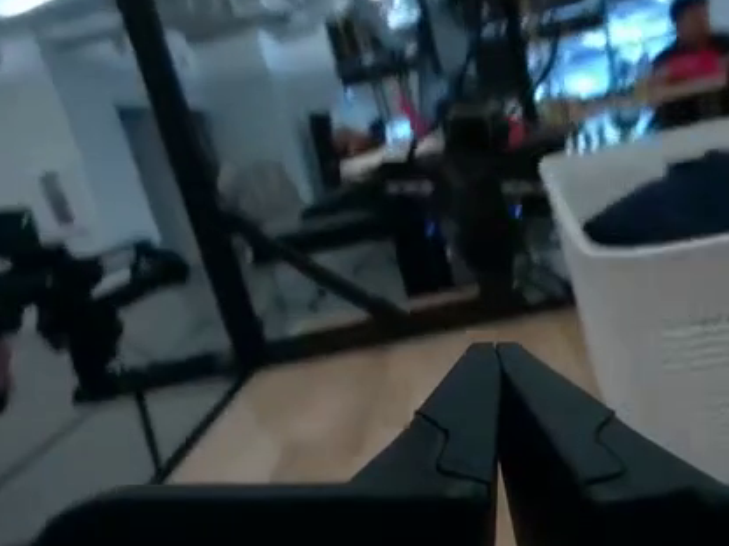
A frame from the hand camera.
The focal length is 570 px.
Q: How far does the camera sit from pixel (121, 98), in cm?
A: It's 357.0 cm away.
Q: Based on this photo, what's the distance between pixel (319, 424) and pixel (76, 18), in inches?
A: 138.9 in or so.
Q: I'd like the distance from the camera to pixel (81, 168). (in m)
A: It's about 3.415 m away.
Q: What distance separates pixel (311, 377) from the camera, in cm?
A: 72.3 cm or so.
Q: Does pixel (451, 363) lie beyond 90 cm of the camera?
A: No.
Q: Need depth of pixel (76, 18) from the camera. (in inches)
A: About 132.2 in.
